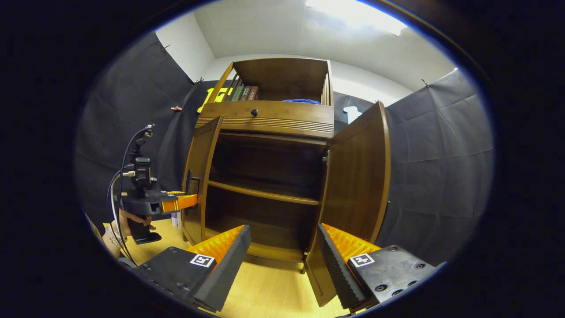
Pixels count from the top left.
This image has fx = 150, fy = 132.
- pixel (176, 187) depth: 90.8 cm
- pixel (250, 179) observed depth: 81.4 cm
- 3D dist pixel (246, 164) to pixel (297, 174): 31.6 cm
